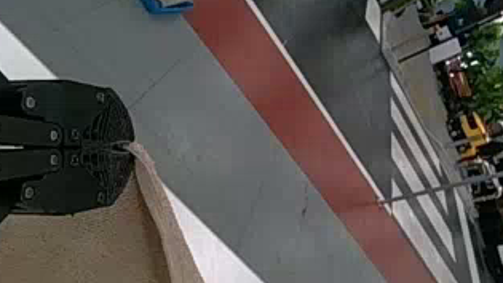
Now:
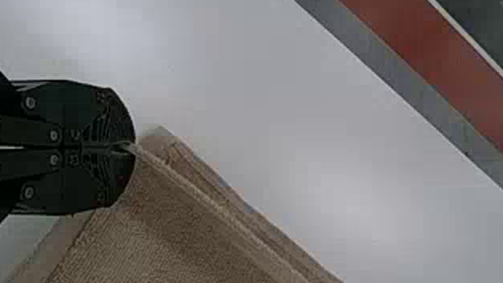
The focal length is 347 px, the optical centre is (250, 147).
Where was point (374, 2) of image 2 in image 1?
[245, 65]
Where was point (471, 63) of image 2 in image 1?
[321, 132]
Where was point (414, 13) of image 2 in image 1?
[280, 81]
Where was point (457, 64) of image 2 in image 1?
[309, 131]
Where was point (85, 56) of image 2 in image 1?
out of view
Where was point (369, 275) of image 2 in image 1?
out of view
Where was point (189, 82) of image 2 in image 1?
out of view
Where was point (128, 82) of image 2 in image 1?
out of view
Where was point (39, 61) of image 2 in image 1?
out of view
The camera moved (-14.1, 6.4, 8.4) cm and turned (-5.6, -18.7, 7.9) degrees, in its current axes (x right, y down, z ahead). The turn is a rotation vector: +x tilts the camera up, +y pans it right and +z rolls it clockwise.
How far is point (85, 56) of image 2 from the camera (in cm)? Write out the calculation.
Match in image 1: out of view, so can't triangulate
Estimated depth ≈ 24.8 cm
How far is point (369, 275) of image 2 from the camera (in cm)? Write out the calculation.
Match in image 1: out of view, so can't triangulate
Estimated depth ≈ 30.6 cm
